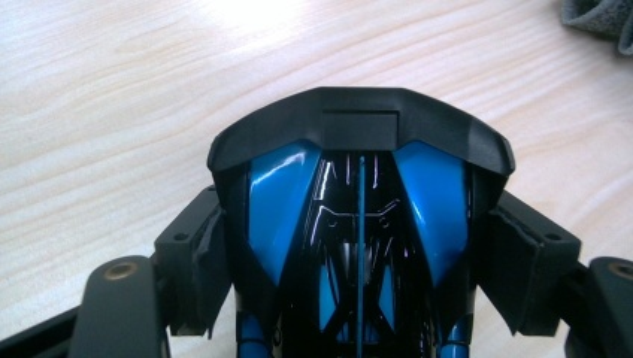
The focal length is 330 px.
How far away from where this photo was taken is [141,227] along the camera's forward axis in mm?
146

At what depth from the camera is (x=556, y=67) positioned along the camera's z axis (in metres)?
0.200

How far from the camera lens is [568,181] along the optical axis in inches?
6.76

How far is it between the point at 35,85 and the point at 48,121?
0.024 metres

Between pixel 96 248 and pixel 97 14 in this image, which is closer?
pixel 96 248

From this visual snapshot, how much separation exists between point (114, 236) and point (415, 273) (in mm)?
132

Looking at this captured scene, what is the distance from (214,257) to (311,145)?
0.034 meters

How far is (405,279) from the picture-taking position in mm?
75

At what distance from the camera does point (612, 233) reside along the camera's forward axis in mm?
163

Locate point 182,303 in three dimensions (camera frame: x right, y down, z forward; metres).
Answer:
(-0.028, 0.026, 0.068)

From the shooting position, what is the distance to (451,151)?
0.227 feet

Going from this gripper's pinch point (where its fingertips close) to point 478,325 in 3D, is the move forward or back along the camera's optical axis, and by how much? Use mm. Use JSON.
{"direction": "forward", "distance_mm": 29}

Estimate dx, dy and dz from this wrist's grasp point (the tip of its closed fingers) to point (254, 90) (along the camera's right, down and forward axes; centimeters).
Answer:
(-4.3, -5.6, 6.2)

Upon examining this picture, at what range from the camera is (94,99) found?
16.6 centimetres

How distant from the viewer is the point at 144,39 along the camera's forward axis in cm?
18.2

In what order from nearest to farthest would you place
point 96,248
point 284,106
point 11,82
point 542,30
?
1. point 284,106
2. point 96,248
3. point 11,82
4. point 542,30

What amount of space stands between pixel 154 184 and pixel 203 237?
98mm

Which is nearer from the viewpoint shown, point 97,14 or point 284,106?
point 284,106

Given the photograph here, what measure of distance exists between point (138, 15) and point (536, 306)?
0.746 ft

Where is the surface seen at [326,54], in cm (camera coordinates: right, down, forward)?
(0.5, -7.3, 18.9)

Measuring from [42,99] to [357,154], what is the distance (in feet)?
0.584

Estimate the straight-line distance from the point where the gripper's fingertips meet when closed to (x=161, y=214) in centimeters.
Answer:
8.9

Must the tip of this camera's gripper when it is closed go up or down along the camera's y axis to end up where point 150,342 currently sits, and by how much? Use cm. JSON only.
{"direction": "down", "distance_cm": 1.6}

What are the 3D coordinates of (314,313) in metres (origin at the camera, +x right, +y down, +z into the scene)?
(-0.001, 0.032, 0.078)

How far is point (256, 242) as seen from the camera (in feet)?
0.251

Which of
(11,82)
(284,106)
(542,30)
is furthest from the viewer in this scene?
(542,30)

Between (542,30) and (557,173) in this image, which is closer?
(557,173)
